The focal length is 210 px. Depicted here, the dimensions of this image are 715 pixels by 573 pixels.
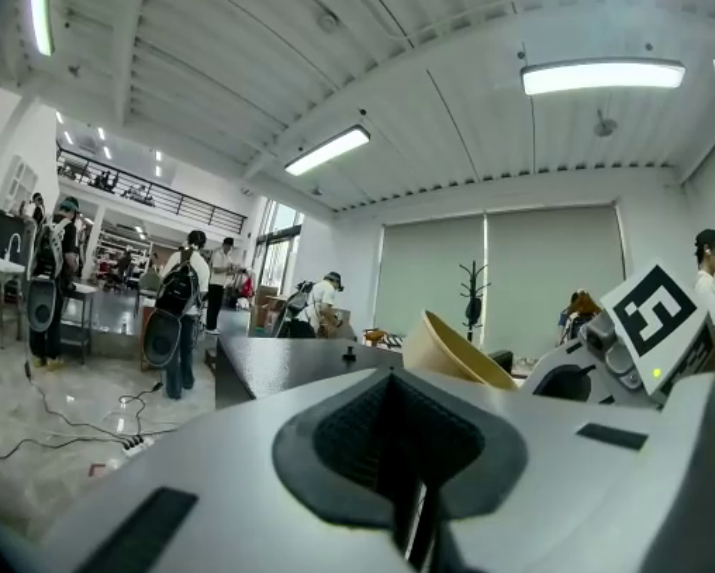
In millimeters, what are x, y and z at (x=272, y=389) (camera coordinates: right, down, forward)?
(-103, 123, 240)

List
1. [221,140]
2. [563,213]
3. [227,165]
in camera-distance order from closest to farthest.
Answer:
1. [563,213]
2. [221,140]
3. [227,165]

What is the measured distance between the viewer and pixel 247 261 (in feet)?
16.599

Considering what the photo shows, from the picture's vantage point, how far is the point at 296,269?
4584 mm

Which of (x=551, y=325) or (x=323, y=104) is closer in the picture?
(x=323, y=104)

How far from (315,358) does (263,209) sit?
5542 mm

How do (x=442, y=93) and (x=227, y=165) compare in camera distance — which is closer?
(x=442, y=93)

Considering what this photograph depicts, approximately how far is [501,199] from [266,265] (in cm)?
489.1

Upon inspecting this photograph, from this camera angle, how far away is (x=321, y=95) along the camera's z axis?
141.1cm

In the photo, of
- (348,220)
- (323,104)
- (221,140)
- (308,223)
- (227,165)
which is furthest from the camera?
(308,223)

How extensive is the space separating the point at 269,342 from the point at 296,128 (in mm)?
2121

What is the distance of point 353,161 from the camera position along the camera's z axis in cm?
232.2

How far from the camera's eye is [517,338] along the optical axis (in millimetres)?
2146

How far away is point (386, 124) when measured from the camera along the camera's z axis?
5.427ft

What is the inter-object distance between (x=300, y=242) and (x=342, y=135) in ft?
10.735

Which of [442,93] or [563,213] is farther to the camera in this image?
[563,213]

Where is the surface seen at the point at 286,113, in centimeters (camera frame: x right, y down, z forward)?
(-74.9, -166.0, 165.5)

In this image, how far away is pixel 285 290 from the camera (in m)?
4.590

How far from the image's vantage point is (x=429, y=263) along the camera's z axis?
2.907 meters

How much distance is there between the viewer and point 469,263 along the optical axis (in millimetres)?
2554

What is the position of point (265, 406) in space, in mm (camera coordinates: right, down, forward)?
(-38, 48, 79)

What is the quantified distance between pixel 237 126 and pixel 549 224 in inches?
152.42

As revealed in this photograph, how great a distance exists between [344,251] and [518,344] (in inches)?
120.21
